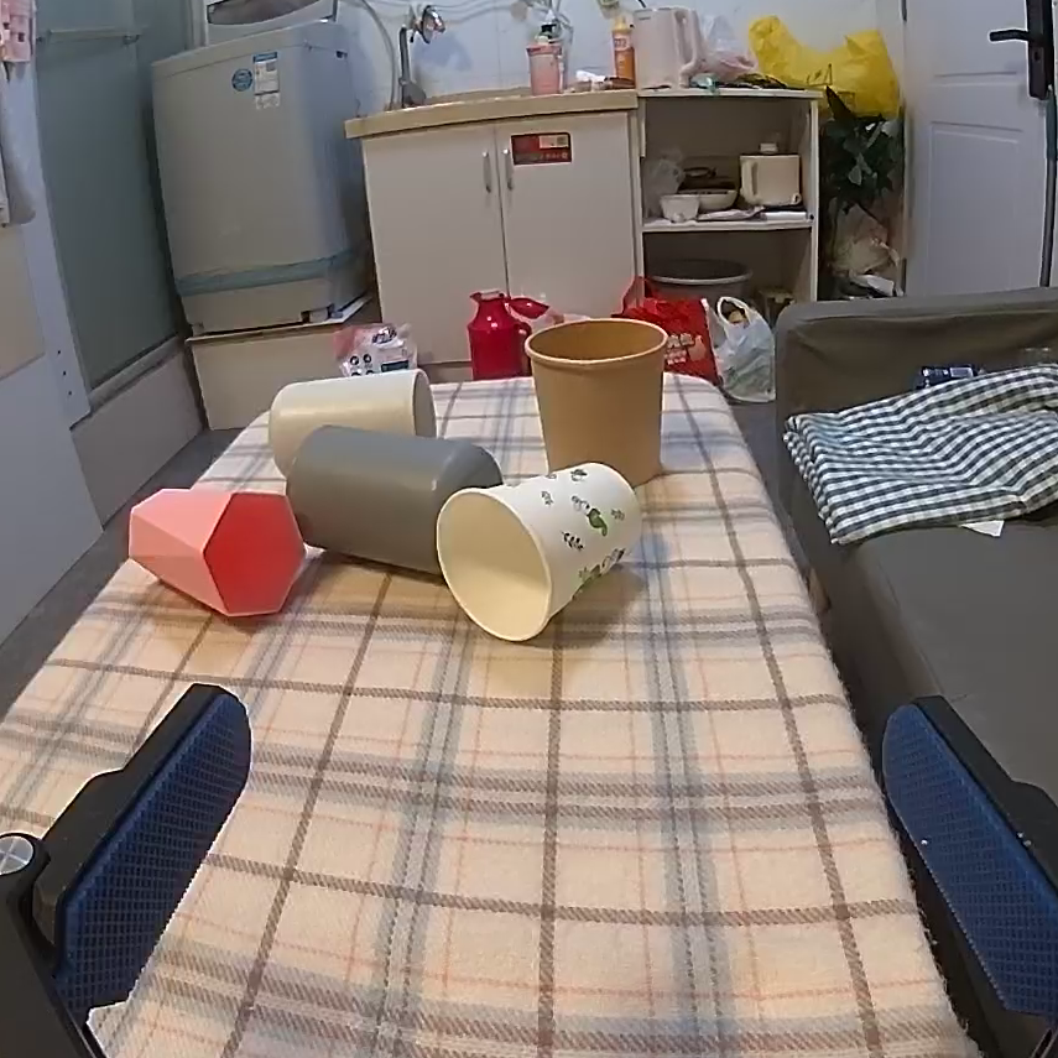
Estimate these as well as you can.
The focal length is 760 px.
Estimate the physical length of the white cup at pixel (519, 551) from the picture.
=> roughly 0.097 m
Please report the distance between the lens and the white cup at pixel (519, 551).
=> roughly 0.332 m
Depth estimate for the tan cup at pixel (602, 373), please.
=> roughly 0.429 m
the white cup at pixel (519, 551), width
=> roughly 0.060 m
Based on this photo, what's the distance between the tan cup at pixel (602, 373) and the white cup at pixel (519, 551)?
=> roughly 0.139 m
